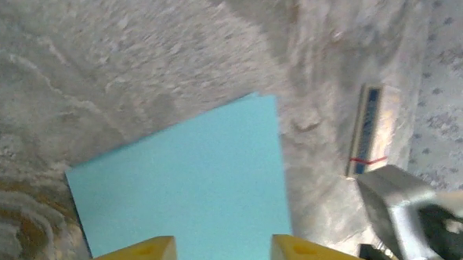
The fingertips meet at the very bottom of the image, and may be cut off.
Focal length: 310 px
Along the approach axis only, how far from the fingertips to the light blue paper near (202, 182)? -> About 0.05 m along the axis.
